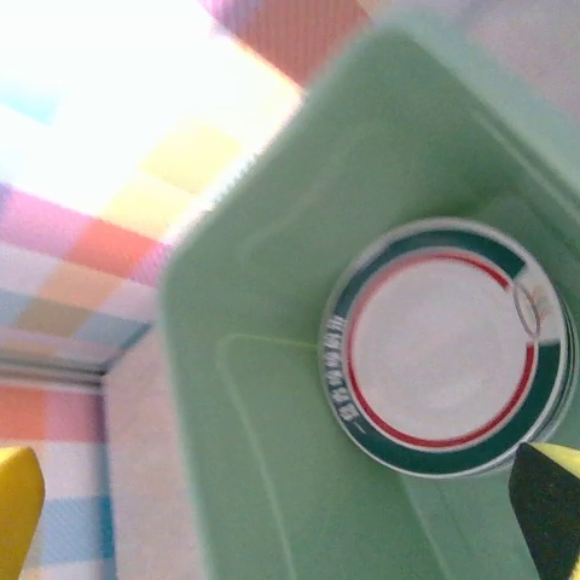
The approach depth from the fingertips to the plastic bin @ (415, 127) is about 250 millimetres.
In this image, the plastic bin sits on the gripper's right.
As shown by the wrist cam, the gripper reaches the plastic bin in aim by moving up.
